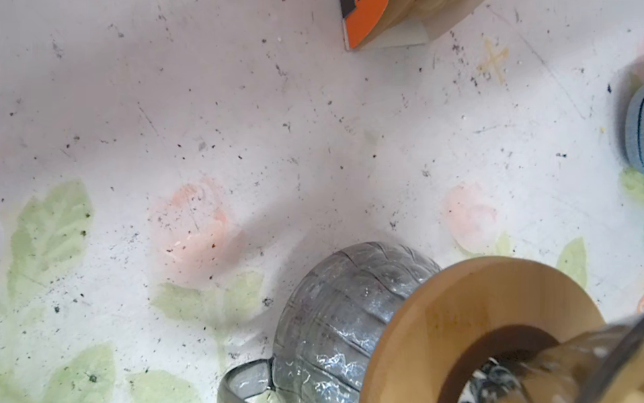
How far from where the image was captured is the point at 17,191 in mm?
190

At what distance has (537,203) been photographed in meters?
0.29

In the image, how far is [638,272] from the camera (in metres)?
0.32

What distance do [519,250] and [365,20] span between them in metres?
0.16

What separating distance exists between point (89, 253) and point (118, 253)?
1.2cm

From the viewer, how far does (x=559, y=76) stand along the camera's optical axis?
0.30 metres

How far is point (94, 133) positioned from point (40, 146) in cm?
2.3

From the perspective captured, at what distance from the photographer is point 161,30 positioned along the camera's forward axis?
21.3 centimetres

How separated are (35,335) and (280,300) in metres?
0.11

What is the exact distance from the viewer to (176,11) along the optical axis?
21.5cm

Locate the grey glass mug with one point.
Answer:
(332, 320)

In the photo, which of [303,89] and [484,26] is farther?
[484,26]

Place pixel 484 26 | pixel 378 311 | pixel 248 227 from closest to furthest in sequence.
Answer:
pixel 378 311 < pixel 248 227 < pixel 484 26

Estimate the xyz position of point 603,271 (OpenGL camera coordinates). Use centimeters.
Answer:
(19.3, -4.6, -30.9)

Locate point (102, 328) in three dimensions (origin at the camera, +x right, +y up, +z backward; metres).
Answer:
(-0.101, -0.055, -0.199)

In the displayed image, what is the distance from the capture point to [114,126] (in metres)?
0.20

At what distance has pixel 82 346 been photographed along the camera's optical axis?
19.6 centimetres

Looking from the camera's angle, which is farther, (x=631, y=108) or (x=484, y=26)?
(x=631, y=108)
